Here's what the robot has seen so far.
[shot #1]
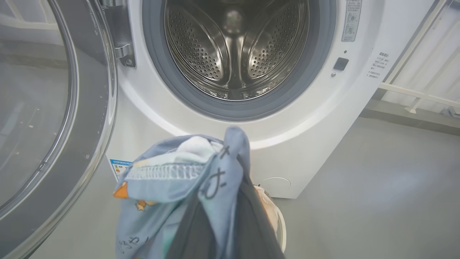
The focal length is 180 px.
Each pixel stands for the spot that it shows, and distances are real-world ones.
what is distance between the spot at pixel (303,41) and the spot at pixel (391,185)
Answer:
Around 0.842 meters, point to point.
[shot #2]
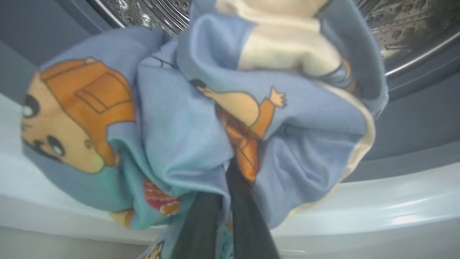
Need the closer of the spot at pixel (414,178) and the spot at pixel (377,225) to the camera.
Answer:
Looks like the spot at pixel (414,178).
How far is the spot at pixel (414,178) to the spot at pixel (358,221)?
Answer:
Close to 0.056 meters.
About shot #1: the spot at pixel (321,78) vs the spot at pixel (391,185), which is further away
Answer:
The spot at pixel (391,185), it's more distant.
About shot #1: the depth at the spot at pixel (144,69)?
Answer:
It's roughly 0.332 meters from the lens.
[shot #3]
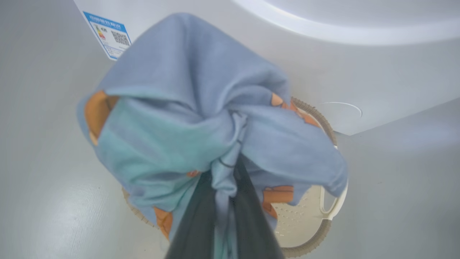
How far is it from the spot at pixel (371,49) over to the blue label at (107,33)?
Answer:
Roughly 0.397 meters.
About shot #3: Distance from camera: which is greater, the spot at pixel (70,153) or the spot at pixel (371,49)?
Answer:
The spot at pixel (70,153) sits farther back.
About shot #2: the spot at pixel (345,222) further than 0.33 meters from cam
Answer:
no
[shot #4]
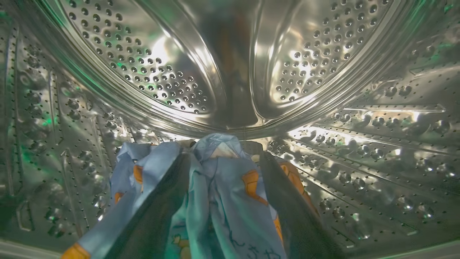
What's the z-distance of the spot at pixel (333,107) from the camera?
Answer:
I'd estimate 0.255 meters.
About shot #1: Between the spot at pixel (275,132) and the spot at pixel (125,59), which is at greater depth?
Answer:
The spot at pixel (275,132) sits farther back.
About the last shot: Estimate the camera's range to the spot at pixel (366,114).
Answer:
Around 0.220 meters.
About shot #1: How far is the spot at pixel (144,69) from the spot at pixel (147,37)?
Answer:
My estimate is 0.059 meters.
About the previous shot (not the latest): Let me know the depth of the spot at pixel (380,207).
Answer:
Close to 0.408 meters.
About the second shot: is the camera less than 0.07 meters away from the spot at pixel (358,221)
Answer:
no
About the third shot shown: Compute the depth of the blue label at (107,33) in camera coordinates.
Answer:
Somewhere near 0.290 meters.
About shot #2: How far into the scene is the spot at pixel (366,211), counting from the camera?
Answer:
0.143 meters from the camera.
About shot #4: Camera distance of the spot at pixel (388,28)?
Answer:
Roughly 0.195 meters from the viewpoint.
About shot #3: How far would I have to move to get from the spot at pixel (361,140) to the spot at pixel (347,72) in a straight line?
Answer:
Just about 0.294 meters.
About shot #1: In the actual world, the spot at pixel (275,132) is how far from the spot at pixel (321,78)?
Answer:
Looks like 0.154 meters.
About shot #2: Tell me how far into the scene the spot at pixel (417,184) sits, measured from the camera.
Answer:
Close to 0.123 meters.
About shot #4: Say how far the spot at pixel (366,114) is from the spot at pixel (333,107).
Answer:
0.043 meters
